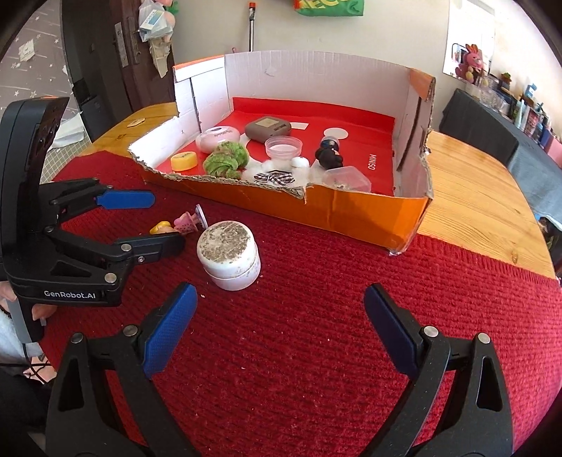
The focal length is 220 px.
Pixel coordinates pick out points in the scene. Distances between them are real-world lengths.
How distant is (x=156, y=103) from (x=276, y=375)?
1.297m

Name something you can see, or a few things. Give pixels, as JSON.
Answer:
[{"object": "dark door", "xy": [102, 70]}]

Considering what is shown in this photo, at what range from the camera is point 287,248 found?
0.150 m

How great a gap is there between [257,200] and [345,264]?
0.242 ft

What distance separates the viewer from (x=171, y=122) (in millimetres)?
226

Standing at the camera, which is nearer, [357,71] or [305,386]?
[305,386]

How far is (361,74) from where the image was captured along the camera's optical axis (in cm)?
21.9

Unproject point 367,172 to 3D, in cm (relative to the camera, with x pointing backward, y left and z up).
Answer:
(-20.1, -8.8, 5.2)

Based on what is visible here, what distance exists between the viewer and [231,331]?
11.3 cm

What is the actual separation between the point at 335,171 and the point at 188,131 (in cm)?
21.0

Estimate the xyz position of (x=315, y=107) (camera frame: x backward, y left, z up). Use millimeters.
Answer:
(-277, -52, 167)

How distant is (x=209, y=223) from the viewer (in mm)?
169

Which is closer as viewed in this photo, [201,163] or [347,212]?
[347,212]

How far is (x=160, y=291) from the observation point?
13.0 cm

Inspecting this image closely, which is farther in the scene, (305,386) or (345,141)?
(345,141)

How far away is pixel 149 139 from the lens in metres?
0.205

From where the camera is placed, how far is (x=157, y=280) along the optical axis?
0.136m

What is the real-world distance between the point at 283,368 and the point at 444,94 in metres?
1.337
